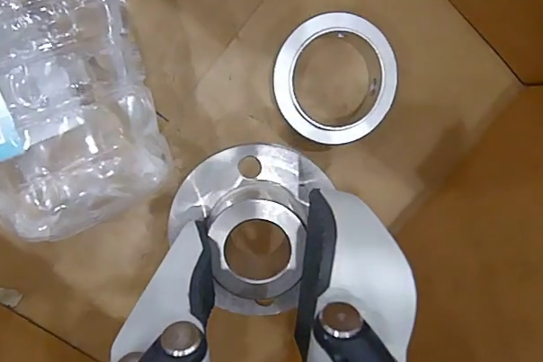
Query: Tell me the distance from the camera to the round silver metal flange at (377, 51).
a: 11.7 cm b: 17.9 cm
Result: b
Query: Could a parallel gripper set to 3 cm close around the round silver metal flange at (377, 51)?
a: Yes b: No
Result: b
